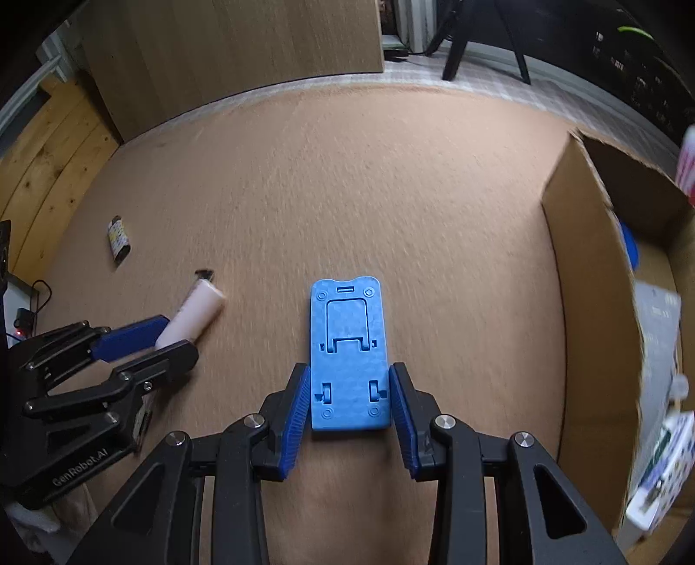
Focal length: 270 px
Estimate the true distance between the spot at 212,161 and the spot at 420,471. Close to 292 millimeters.
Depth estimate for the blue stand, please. 125 millimeters or so.
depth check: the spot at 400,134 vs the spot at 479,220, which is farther It would be the spot at 400,134.
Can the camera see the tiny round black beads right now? No
